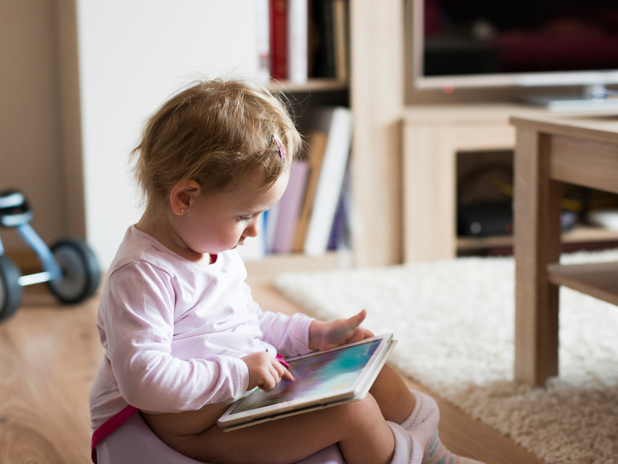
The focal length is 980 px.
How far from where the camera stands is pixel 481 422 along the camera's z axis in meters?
1.61

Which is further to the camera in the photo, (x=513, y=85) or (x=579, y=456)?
(x=513, y=85)

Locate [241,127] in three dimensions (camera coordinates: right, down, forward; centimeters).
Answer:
(-8, -12, 113)

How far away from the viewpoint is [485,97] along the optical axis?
315 centimetres

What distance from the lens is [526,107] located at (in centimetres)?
299

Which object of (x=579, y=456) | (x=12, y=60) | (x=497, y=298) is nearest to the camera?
(x=579, y=456)

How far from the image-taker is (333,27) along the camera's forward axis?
277cm

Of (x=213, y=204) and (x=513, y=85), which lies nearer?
(x=213, y=204)

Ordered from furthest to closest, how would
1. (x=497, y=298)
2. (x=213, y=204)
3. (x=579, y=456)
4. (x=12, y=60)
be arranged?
1. (x=12, y=60)
2. (x=497, y=298)
3. (x=579, y=456)
4. (x=213, y=204)

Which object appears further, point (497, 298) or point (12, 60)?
point (12, 60)

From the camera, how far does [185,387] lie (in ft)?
3.60

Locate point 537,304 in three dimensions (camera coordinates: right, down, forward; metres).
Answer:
(0.40, 0.13, 1.71)

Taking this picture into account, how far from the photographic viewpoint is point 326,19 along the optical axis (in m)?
2.77

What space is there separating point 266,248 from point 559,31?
43.7 inches

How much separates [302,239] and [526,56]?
0.89m

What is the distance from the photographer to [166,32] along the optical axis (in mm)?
2575

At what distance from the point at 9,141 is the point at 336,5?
102 cm

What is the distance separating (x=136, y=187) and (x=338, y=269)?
1575 millimetres

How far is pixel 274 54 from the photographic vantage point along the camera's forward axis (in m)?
2.77

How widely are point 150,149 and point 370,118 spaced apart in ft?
5.44

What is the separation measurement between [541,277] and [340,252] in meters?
1.18

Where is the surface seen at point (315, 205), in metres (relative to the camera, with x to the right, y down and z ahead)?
(0.02, -0.07, 2.78)

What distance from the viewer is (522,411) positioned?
162cm
